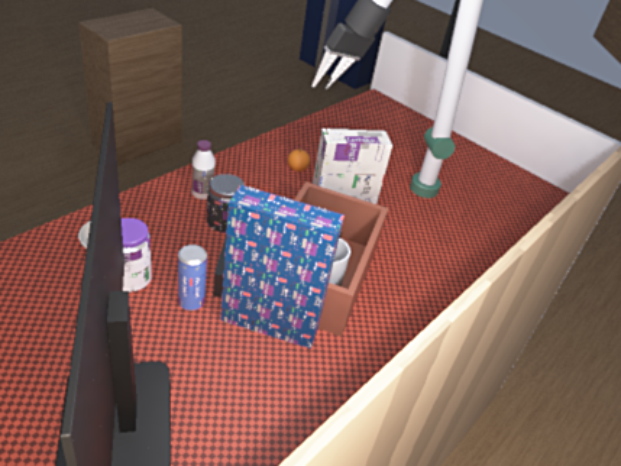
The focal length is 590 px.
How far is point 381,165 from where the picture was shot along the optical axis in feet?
4.590

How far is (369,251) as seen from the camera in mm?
1215

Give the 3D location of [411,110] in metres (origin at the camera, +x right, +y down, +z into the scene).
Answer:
(0.341, -0.410, 1.970)

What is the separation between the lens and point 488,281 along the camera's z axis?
96.2cm

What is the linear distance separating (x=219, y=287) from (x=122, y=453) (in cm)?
37.2

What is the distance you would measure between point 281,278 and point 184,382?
0.824 feet

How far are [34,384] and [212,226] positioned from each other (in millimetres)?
501

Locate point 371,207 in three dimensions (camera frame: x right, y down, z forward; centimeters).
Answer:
(13.8, -5.7, 133.4)

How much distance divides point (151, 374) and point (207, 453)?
7.05 inches

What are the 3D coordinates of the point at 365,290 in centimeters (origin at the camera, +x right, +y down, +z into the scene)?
(12.1, 12.5, 129.8)

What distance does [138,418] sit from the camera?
98.6 cm

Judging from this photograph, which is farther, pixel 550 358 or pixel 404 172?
pixel 550 358

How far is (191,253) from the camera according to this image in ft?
3.662

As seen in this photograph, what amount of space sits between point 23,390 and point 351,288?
588 millimetres

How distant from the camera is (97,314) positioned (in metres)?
0.702

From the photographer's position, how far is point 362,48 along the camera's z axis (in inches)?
51.84

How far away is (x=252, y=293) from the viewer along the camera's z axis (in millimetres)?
1104

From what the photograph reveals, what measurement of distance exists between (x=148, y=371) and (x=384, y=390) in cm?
47.2

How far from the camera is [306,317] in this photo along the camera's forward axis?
110.4 cm
